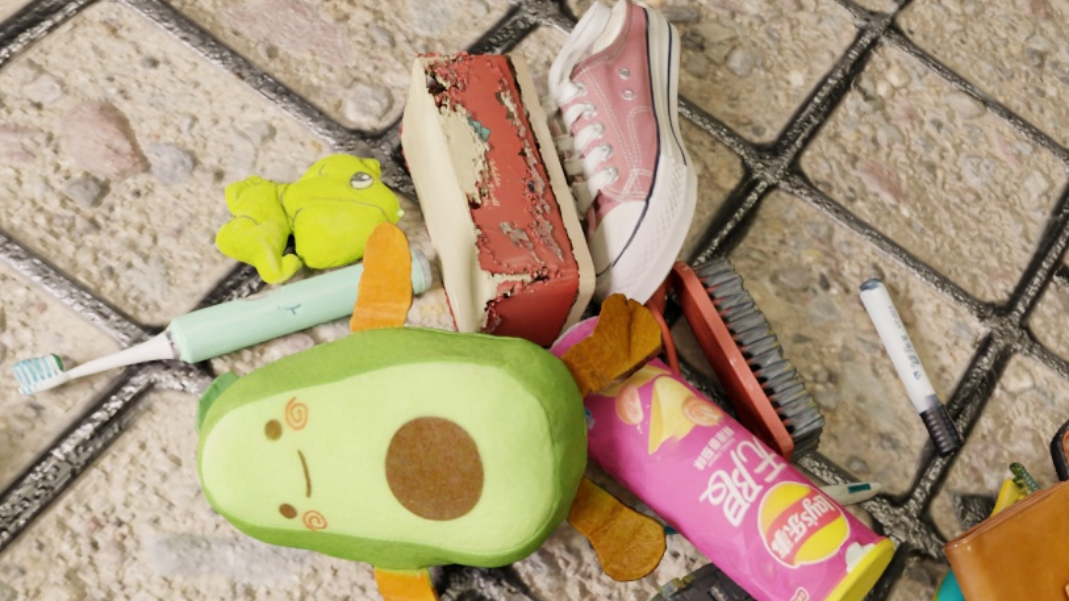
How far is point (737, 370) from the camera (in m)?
0.695
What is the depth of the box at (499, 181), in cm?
70.1
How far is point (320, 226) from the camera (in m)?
0.684
